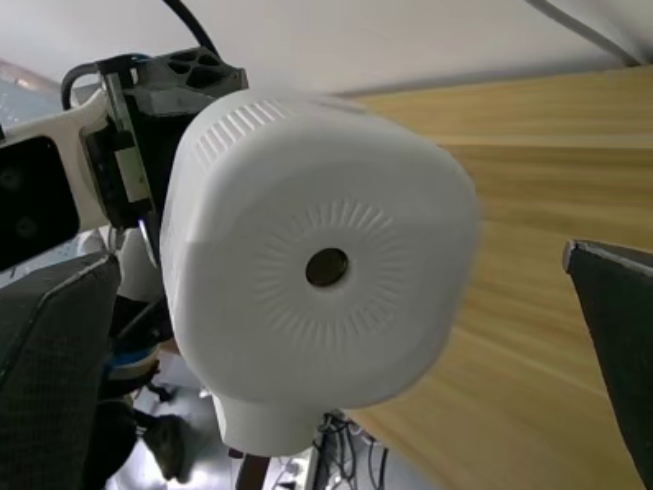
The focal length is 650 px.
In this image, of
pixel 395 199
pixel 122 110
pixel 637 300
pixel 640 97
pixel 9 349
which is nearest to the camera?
pixel 9 349

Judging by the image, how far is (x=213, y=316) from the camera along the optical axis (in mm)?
110

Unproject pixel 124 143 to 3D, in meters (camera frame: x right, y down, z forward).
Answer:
(-0.072, -0.036, 0.222)

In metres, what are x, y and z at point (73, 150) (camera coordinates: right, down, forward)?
(-0.092, -0.034, 0.227)

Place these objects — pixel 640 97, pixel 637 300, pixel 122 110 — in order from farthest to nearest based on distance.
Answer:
pixel 640 97 > pixel 122 110 > pixel 637 300

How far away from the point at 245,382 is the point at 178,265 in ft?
0.083

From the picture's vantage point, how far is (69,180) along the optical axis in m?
0.227

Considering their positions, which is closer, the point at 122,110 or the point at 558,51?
the point at 122,110

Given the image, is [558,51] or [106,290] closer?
[106,290]

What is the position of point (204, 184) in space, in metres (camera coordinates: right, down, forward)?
(-0.019, -0.010, 0.101)

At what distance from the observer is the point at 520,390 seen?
1.294 ft

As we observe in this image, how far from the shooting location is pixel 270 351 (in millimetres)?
116

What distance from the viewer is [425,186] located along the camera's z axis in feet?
0.366

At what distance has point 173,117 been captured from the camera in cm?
22.6

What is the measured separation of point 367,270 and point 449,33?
40.9 centimetres

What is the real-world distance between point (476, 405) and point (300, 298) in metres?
0.332

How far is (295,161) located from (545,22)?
1.193ft

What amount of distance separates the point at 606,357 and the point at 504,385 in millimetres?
325

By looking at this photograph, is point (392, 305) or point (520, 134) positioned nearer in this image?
point (392, 305)

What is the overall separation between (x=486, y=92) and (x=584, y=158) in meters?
0.135

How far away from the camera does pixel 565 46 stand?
1.417ft

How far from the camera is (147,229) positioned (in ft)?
0.790

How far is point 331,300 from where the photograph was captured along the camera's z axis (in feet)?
0.384
